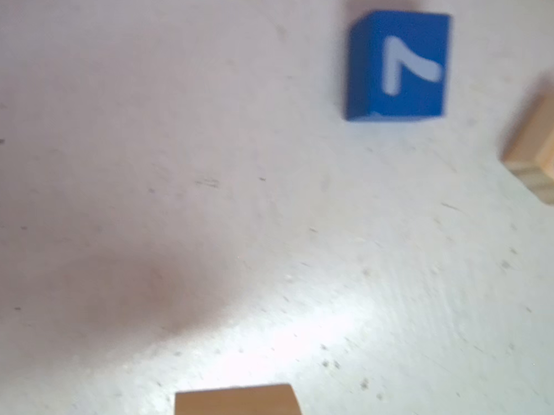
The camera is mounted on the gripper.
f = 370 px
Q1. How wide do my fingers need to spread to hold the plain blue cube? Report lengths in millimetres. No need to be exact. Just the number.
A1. 31

